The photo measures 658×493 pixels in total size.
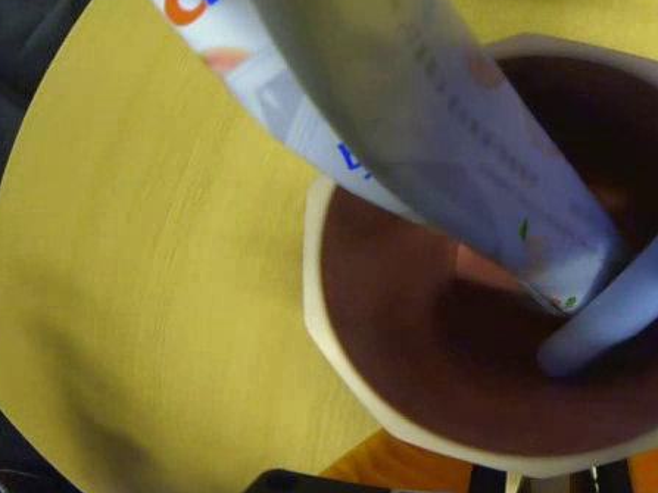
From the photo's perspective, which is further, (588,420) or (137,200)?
(137,200)

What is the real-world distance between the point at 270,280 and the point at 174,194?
0.325 ft

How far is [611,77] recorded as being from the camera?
0.062 metres

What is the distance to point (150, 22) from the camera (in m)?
0.358

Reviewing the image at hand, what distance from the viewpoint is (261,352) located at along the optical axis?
0.259 metres

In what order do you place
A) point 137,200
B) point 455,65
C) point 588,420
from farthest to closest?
point 137,200 > point 588,420 > point 455,65

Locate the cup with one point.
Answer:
(542, 328)

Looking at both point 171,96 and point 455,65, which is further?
point 171,96

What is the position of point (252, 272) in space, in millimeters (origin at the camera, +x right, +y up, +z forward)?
(-44, -18, 266)

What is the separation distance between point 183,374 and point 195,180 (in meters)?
0.135

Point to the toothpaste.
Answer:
(352, 50)

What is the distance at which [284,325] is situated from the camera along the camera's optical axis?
0.833 feet

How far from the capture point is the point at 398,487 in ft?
0.285

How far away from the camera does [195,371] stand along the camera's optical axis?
11.04 inches

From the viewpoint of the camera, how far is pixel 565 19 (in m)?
0.204

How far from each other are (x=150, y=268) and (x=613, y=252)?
288mm

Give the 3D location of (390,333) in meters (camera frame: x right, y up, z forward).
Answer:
(0.011, -0.019, 0.093)

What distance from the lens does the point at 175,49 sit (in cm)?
33.2

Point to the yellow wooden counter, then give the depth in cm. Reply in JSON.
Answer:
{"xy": [158, 240], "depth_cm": 30.4}
